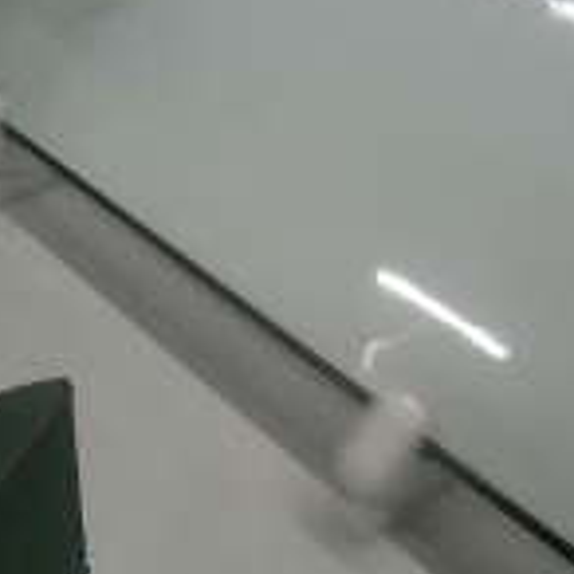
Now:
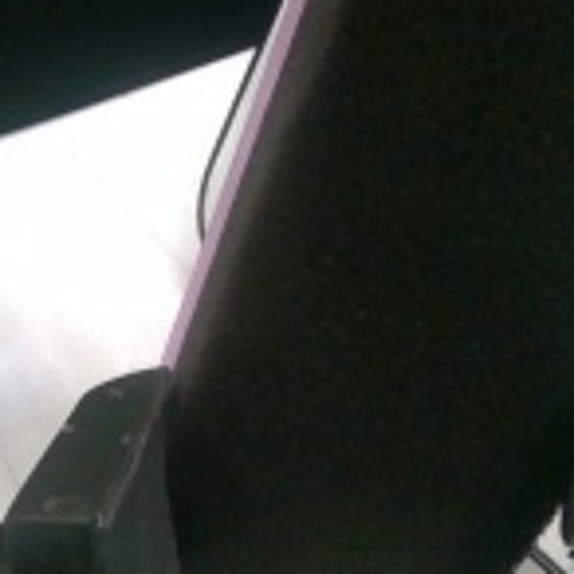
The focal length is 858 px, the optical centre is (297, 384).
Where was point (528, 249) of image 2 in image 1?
out of view
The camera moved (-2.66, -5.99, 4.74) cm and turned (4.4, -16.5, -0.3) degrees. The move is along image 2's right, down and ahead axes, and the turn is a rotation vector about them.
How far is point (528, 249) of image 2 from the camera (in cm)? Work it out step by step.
Match in image 1: out of view, so can't triangulate
Depth: about 8.2 cm
